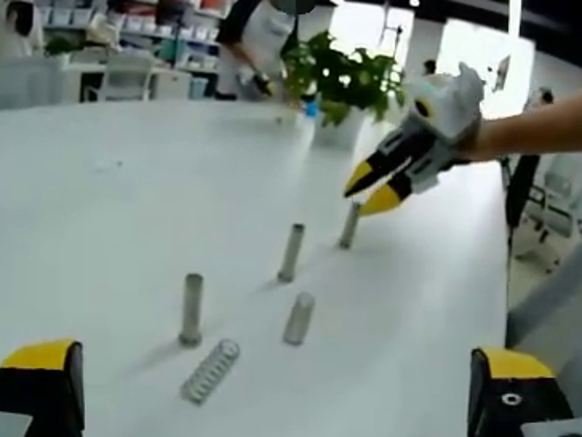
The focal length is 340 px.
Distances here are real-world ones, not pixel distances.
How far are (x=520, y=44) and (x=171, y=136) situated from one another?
5.011 meters

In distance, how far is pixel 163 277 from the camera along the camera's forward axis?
286mm

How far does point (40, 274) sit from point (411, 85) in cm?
40.4

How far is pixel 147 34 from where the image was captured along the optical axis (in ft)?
13.070

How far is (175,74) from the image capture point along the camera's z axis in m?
2.956

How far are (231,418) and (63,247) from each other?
9.12 inches

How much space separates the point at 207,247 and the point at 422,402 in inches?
10.00

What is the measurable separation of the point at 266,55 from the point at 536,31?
4.382 metres

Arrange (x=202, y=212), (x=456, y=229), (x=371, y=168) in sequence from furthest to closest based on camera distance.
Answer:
1. (x=456, y=229)
2. (x=202, y=212)
3. (x=371, y=168)

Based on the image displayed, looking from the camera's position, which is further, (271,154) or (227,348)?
(271,154)

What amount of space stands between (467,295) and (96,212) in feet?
1.473

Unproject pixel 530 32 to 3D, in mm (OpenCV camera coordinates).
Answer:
(3409, -2513, 3336)

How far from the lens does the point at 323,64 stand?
0.913m

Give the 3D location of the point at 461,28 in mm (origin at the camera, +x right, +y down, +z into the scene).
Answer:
(2509, -2703, 3891)

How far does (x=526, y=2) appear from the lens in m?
2.809

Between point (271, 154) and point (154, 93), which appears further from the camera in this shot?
point (154, 93)

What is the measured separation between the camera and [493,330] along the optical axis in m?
0.298

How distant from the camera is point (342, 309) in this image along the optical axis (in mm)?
300

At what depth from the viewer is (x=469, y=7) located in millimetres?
3703

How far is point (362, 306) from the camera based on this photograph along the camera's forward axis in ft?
1.014

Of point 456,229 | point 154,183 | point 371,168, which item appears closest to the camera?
point 371,168

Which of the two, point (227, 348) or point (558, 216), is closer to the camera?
point (227, 348)

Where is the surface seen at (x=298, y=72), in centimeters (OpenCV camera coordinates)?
(2.4, -44.6, 97.3)
